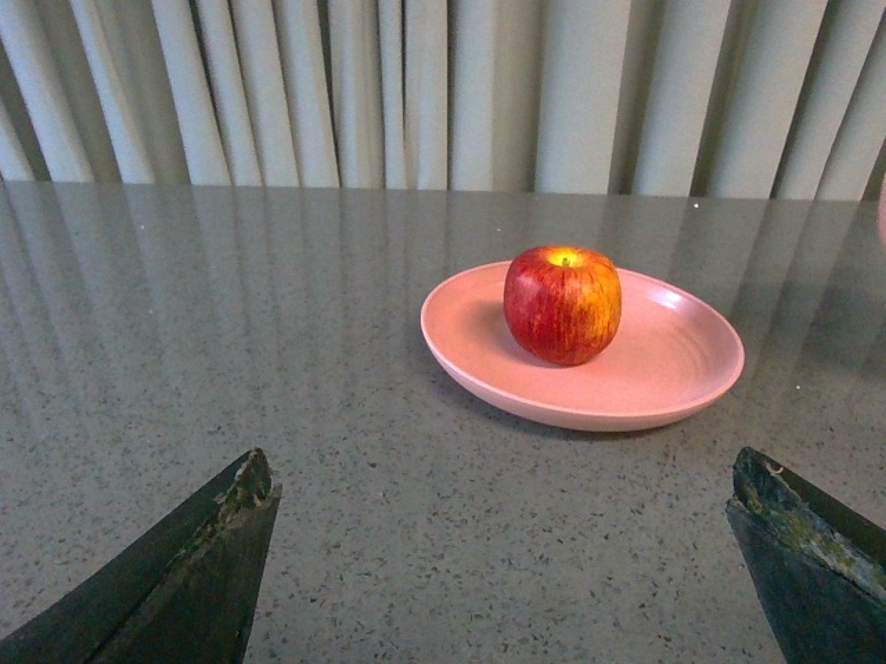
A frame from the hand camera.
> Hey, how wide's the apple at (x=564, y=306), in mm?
It's about 68 millimeters across.
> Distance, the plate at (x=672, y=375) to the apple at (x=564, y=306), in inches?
roughly 3.3 inches
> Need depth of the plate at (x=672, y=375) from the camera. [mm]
332 millimeters from the camera.
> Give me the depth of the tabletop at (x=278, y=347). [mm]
364 millimeters, roughly.
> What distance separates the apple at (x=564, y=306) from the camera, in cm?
About 30.9 centimeters.
